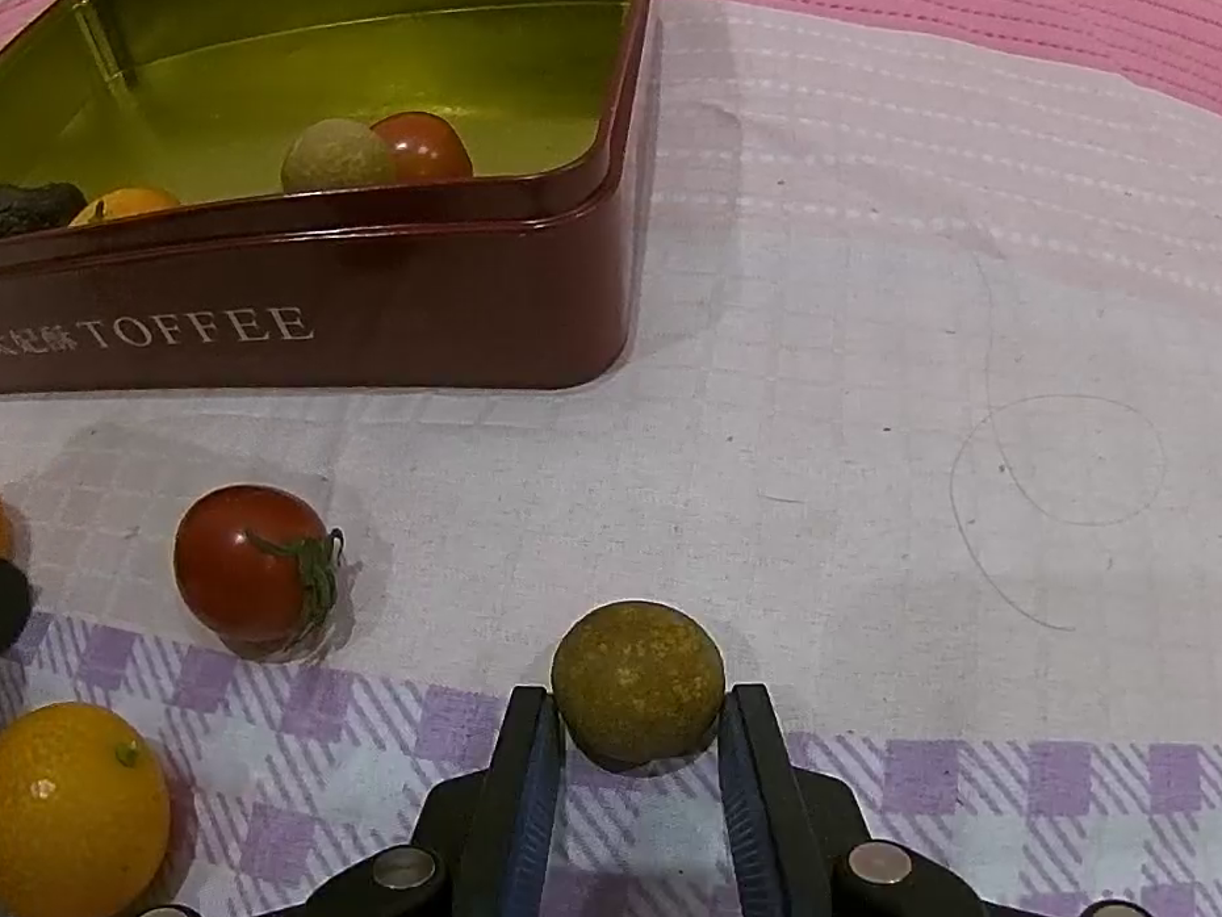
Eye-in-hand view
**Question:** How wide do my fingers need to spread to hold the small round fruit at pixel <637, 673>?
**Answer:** 25 millimetres

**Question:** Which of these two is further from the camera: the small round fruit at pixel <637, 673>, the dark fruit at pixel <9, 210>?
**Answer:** the dark fruit

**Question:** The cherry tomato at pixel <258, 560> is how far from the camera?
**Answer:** 120 millimetres

